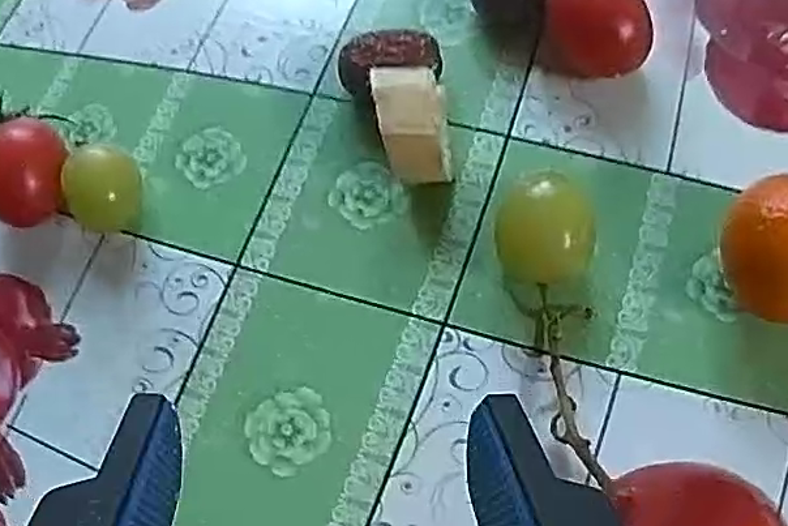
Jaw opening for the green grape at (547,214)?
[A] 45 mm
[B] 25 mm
B
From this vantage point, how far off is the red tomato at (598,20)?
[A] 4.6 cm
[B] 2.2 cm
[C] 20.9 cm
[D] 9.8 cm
C
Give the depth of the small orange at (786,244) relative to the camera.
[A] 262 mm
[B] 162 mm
B
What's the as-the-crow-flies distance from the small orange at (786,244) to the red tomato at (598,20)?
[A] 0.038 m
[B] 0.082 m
B
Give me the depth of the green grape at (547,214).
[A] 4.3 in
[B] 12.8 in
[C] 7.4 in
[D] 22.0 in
C
